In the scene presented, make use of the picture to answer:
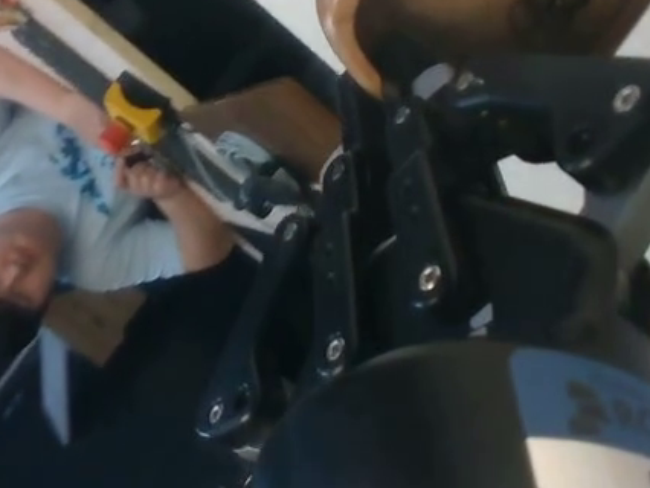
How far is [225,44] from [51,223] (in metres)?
0.709

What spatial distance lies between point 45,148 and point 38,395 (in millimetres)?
2024

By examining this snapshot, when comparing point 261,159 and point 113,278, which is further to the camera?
point 113,278

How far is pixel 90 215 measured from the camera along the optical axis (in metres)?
1.831

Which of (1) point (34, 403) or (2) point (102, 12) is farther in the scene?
(1) point (34, 403)

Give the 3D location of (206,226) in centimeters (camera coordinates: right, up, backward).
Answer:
(-22.5, 3.3, -175.2)

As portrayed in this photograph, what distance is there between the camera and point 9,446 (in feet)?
11.481

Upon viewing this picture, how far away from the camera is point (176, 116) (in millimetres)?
1273

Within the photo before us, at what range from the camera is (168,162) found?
5.016ft

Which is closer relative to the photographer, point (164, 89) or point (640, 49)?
point (640, 49)

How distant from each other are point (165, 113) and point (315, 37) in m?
0.655

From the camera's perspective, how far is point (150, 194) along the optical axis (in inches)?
61.49

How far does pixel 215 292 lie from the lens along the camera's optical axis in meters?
2.901

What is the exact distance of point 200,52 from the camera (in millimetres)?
1283

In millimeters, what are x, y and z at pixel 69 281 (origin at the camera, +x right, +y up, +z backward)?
(-530, -78, -1907)

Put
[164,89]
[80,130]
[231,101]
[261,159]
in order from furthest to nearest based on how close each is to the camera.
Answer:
[80,130] → [164,89] → [261,159] → [231,101]

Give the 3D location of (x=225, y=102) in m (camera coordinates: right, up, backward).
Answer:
(-0.114, 0.162, -1.051)

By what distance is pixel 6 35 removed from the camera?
4.819ft

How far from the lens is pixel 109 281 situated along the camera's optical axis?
6.244 ft

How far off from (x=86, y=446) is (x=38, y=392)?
629 millimetres

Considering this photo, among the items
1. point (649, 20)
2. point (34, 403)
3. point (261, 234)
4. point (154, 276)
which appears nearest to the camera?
point (649, 20)

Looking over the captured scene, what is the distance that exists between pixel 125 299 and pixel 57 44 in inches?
73.24

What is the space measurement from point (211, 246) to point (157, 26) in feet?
1.924
